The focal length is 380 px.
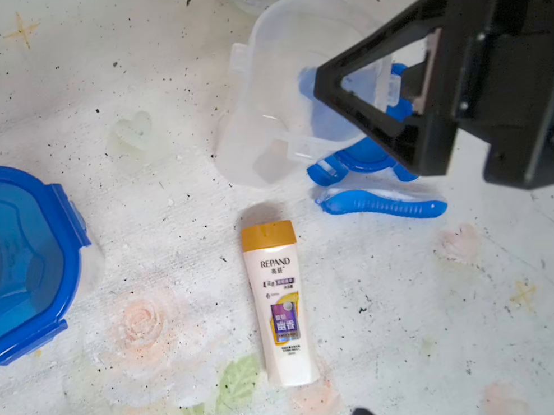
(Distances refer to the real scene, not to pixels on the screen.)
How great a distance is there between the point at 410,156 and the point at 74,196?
0.252 meters

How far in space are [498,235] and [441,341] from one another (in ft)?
0.339

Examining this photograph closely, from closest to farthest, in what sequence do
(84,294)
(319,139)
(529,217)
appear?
(319,139)
(84,294)
(529,217)

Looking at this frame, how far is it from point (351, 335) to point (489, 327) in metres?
0.118

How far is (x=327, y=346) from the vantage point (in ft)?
1.121

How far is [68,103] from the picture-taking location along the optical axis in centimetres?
30.4

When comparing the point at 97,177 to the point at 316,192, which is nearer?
the point at 97,177

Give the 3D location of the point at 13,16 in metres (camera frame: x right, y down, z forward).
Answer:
(-0.239, -0.168, 0.300)

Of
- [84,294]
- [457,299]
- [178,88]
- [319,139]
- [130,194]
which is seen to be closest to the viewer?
[319,139]

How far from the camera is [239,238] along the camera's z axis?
1.093 feet

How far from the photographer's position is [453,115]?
15.9 centimetres

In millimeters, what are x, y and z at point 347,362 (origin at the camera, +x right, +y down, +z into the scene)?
(54, 122, 345)

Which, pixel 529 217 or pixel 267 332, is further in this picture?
pixel 529 217

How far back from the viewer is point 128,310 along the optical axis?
294mm

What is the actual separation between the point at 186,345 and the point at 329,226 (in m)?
0.158

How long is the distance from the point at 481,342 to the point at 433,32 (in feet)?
0.949

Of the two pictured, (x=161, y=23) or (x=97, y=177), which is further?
(x=161, y=23)

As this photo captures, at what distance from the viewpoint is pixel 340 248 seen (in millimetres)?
359

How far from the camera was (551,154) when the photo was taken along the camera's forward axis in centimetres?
15.5

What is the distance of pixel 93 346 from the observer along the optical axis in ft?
0.920

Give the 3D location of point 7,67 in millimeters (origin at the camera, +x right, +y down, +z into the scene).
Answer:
(-240, -121, 291)

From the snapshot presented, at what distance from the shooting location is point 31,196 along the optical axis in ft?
0.512

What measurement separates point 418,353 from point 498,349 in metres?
0.069
